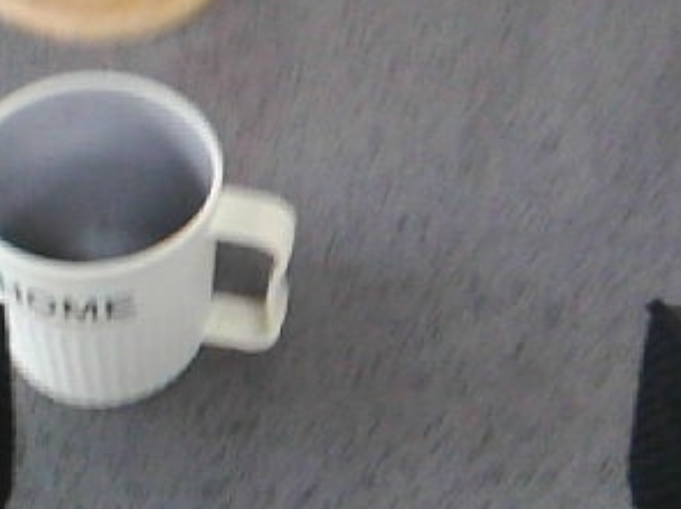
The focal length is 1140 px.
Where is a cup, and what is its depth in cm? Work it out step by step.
Pixel: (61, 144)
Edges: (79, 72), (182, 370)
Apparent span = √((182 - 79)² + (370 - 72)²) = 315 px
Real span ≈ 11.7 cm
Depth = focal length × real span / apparent span = 1140 × 11.7 / 315 = 42.3 cm
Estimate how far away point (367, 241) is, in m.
0.478
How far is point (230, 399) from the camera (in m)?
0.428
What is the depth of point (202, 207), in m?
0.366
